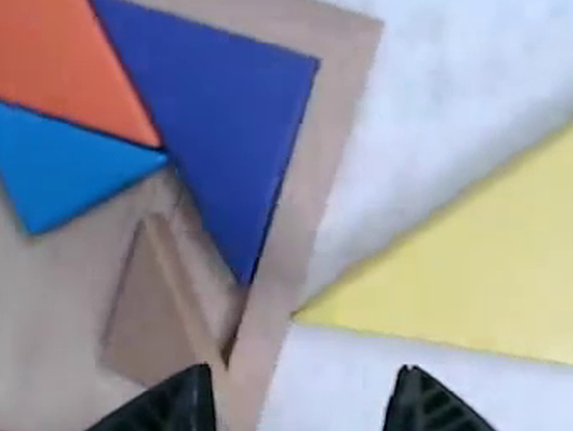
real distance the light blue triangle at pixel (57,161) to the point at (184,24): 39 millimetres
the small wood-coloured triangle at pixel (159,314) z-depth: 165 millimetres
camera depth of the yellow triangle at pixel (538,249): 151 millimetres
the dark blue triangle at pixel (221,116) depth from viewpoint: 153 millimetres
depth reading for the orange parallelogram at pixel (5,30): 155 millimetres
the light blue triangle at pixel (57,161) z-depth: 159 millimetres
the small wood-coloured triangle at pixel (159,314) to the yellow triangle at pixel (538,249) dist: 81 millimetres
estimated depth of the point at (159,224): 162 millimetres
